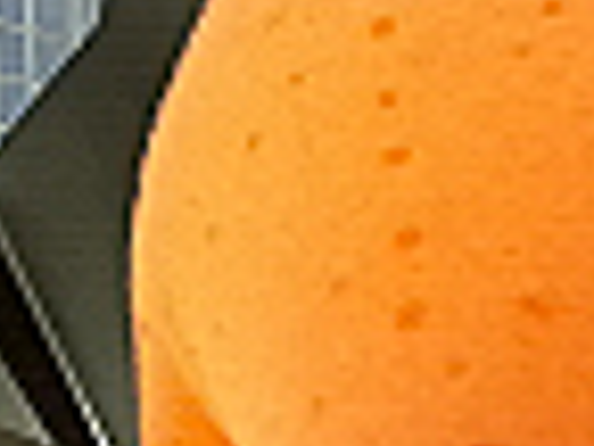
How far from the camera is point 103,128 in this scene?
15.27 inches

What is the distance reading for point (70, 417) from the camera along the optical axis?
1.457 ft

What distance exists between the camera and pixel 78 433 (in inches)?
17.44

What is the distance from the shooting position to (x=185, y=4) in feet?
1.030

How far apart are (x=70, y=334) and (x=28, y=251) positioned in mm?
59

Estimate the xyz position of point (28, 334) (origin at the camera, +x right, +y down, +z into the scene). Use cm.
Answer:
(-17.2, 7.1, 45.1)

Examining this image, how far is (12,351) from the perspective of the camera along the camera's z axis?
44.0cm

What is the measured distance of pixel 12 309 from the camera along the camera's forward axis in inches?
17.75

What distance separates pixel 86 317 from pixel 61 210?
0.218 feet

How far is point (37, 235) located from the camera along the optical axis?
441 mm

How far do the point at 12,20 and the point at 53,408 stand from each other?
0.414m

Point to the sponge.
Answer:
(556,227)

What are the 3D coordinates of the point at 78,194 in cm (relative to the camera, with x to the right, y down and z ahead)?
(-12.7, -1.7, 41.2)

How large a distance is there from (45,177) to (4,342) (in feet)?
0.354

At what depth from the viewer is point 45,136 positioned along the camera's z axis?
419 mm
